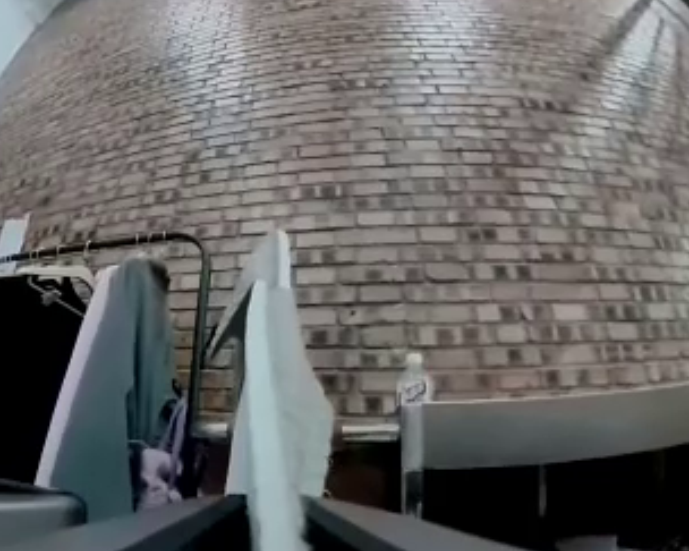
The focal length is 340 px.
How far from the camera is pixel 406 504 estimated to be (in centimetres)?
34.6

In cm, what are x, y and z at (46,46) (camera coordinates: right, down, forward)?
(-236.2, -208.4, 199.7)

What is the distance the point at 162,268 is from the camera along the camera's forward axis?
2.363ft

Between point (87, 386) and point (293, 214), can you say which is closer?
point (87, 386)

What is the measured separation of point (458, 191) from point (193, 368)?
0.94 m

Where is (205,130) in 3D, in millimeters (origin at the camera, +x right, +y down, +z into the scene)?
(-538, -602, 1275)

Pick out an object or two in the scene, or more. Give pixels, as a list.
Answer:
- slipper (270, 427)

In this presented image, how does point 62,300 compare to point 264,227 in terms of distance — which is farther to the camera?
point 264,227

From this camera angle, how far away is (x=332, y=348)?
898 mm

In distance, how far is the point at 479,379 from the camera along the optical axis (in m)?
0.86

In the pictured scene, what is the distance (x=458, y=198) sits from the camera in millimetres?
1094

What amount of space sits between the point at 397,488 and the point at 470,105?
134.8 cm

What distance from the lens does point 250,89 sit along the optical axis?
4.493 feet

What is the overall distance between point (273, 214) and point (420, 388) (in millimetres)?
715

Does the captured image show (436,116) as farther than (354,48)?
No

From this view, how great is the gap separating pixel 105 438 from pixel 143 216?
937 mm

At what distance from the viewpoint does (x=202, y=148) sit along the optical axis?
123.0 cm

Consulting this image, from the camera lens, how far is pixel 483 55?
1435mm
